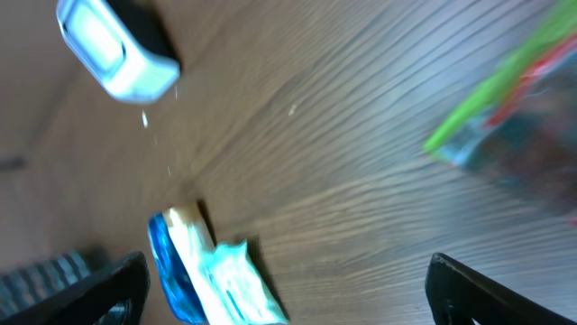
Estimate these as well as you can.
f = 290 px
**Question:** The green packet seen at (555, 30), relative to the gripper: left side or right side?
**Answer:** right

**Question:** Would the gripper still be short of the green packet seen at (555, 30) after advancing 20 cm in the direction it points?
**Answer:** no

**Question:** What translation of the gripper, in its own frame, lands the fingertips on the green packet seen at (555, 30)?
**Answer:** right by 17.5 cm / up by 7.0 cm / forward by 13.7 cm

